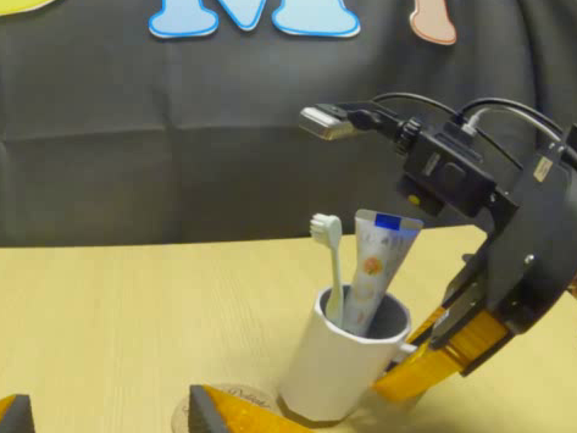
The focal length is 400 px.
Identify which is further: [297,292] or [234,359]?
[297,292]

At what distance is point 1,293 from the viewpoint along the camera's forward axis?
43.8 cm

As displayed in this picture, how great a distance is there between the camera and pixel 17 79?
57.9 centimetres

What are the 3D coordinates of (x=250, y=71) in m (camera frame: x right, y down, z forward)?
(-0.053, -0.326, 0.745)

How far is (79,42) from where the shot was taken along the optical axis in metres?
0.607

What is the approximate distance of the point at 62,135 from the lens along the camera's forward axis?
647mm

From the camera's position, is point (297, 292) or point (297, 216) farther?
point (297, 216)

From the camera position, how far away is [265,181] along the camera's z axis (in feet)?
2.686

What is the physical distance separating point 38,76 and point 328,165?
634 mm

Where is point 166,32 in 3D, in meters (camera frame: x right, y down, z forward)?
(-0.200, -0.413, 0.669)

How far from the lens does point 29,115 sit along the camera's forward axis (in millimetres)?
610

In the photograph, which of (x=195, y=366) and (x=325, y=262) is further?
(x=325, y=262)

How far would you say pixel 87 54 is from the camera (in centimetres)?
62.0

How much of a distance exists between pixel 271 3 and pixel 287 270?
1.986 ft

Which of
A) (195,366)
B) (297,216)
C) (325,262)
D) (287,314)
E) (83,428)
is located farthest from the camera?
(297,216)

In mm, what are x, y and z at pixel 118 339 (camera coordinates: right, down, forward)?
(-189, 168, 407)

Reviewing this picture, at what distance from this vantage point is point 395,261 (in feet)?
1.101

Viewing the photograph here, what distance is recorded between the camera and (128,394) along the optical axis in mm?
329

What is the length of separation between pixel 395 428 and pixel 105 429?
0.295 m

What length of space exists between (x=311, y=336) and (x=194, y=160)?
52.8 centimetres

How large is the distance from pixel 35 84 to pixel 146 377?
2.096ft

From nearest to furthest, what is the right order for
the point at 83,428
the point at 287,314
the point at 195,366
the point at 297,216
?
the point at 83,428 → the point at 195,366 → the point at 287,314 → the point at 297,216

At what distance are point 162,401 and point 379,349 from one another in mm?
213
